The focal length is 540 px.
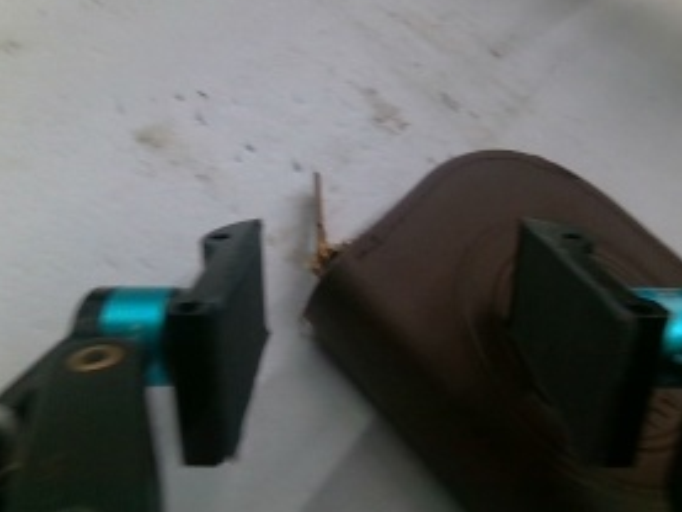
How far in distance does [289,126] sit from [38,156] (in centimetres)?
6.7

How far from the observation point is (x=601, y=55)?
26.3 cm

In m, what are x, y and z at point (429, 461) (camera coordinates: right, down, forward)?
(0.018, 0.043, 0.111)

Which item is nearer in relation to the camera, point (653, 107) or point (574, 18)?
point (653, 107)

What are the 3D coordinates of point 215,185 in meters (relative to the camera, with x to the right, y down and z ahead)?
(-0.033, -0.018, 0.138)

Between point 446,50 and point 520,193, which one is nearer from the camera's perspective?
point 520,193

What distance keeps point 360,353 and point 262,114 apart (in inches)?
3.40

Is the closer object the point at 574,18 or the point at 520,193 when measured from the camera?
the point at 520,193

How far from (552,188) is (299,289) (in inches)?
3.18

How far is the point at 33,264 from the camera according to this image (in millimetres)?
111

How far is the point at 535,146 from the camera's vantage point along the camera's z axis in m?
0.197

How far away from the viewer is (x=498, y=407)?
92 millimetres

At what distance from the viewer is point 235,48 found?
0.173 meters

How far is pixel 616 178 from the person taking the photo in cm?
20.3

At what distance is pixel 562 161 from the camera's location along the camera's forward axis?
0.645 feet

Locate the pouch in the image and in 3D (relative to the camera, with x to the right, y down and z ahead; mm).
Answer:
(459, 267), at (25, 2, 113)

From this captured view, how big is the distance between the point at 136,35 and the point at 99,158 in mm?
52

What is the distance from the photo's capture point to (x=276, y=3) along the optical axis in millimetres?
195
